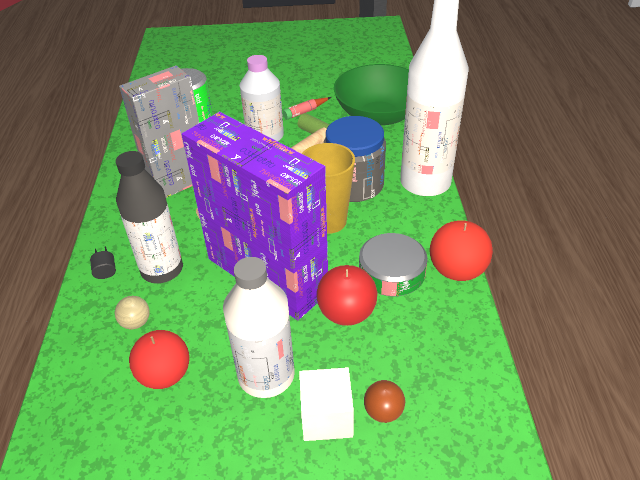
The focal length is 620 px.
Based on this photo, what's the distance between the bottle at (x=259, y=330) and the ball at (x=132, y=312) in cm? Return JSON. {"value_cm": 20.5}
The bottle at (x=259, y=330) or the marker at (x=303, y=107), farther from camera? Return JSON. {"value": "marker"}
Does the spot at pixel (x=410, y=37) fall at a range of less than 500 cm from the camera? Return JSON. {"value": true}
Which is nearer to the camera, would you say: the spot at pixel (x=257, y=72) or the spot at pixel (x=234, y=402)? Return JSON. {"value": "spot at pixel (x=234, y=402)"}
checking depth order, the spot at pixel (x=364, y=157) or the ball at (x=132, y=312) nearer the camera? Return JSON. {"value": "ball at (x=132, y=312)"}
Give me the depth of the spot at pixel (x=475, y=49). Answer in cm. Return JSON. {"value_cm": 290.4}
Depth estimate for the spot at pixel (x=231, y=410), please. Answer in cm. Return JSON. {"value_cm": 66.4}
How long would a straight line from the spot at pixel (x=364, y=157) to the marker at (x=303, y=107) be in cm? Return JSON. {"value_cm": 25.8}
